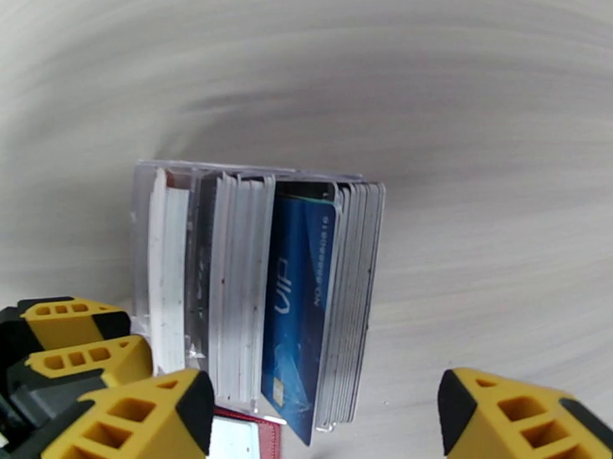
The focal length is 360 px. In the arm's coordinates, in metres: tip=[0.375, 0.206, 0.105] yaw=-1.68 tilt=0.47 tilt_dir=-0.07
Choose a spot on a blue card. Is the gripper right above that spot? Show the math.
Blue card: pixel (293, 318)
Spot straight below the gripper: (340, 369)
Offset right in the image ~ -0.016 m
Offset up in the image ~ 0.015 m
Image right, in the arm's axes = (cos(yaw), sin(yaw)) = (cos(-1.68), sin(-1.68)) = (-0.109, -0.994)
Image up, in the arm's axes = (-sin(yaw), cos(yaw)) = (0.994, -0.109)
Move = offset right * image right + offset up * image up = -0.016 * (-0.109, -0.994) + 0.015 * (0.994, -0.109) = (0.017, 0.014) m
Target = tip + move = (0.375, 0.206) + (0.017, 0.014) = (0.392, 0.220) m
Length of the move = sqrt(0.017**2 + 0.014**2) = 0.022 m
Lined up (within 0.02 m)? 0.022 >= 0.02, so no
